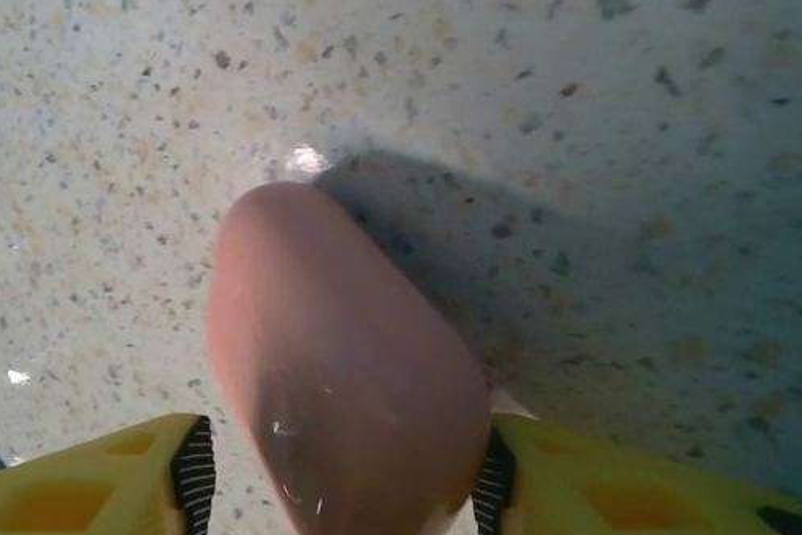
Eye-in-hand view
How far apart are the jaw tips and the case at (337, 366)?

I estimate 2.2 cm.

